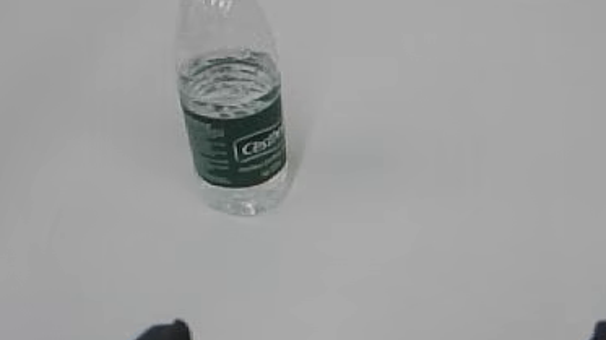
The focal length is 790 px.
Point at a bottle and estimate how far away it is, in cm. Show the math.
Position in the image: (229, 85)
Endpoints: (178, 76), (277, 68)
Span in pixels = √((277 - 178)² + (76 - 68)²) = 99 px
Physical span ≈ 5.6 cm
Distance = focal length · physical span / span in pixels = 790 · 5.6 / 99 = 44.7 cm
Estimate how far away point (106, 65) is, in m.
0.627
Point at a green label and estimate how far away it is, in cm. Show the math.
Position in the image: (241, 150)
Endpoints: (192, 151), (284, 140)
Span in pixels = √((284 - 192)² + (151 - 140)²) = 93 px
Physical span ≈ 5.5 cm
Distance = focal length · physical span / span in pixels = 790 · 5.5 / 93 = 46.7 cm
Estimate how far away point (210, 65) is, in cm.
44.5
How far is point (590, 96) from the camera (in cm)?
60.6
